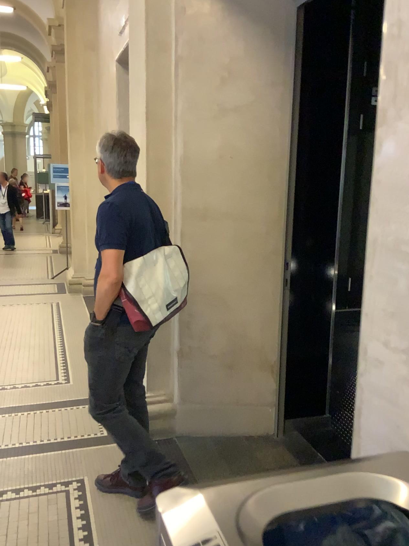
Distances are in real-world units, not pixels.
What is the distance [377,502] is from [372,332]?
16.3 inches

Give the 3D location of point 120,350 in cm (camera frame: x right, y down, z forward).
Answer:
(-38, 35, 233)

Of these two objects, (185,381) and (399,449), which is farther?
(185,381)

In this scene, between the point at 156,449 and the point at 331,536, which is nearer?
the point at 331,536

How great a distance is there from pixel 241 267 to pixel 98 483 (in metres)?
1.42

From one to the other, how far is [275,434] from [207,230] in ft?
4.48

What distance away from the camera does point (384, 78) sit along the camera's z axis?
1.16 m

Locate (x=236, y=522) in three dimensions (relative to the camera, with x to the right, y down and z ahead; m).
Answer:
(0.05, 0.41, 0.84)

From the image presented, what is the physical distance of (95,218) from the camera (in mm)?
2284

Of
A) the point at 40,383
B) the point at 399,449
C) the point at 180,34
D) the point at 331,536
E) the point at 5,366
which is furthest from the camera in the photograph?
the point at 5,366

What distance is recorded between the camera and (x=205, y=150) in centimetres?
295

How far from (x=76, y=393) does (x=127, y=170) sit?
210 cm

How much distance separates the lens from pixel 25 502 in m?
2.54

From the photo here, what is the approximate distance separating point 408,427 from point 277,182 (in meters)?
2.05

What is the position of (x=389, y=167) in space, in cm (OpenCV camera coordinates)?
(42, -24, 117)

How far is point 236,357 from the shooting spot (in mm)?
3175

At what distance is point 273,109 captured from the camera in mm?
2918

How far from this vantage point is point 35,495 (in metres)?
2.59

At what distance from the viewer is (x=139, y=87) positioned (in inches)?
118

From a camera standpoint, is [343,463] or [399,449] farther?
[399,449]

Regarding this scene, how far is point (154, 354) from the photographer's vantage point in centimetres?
316

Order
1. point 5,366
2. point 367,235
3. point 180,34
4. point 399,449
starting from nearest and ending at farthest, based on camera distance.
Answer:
point 399,449 → point 367,235 → point 180,34 → point 5,366

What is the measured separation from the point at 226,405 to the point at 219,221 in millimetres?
1158
